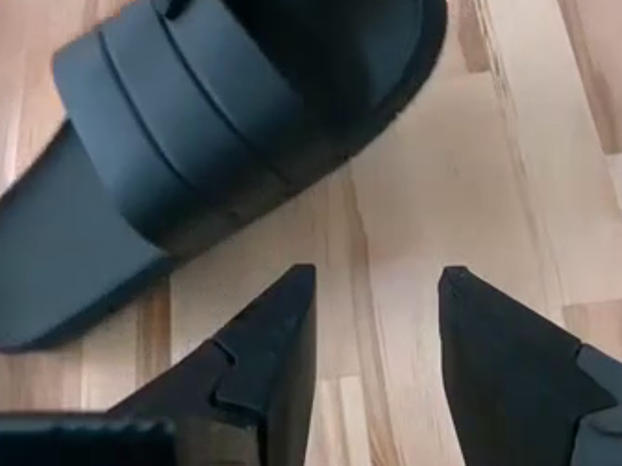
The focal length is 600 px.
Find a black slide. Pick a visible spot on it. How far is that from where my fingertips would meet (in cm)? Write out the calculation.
Where the fingertips would meet: pixel (387, 296), depth ≈ 11.0 cm
Black slide: pixel (256, 67), depth ≈ 19.2 cm
Ahead = object depth - fingertip depth = 19.2 - 11.0 = 8.2 cm
Right of the fingertips ≈ -3.4 cm
Down from the fingertips ≈ -5.9 cm
Distance = sqrt(ahead^2 + right^2 + down^2) = sqrt(8.2^2 + (-3.4)^2 + (-5.9)^2) = 10.7 cm
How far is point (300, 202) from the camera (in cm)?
30.6
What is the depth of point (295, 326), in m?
0.08
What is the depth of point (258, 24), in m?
0.21
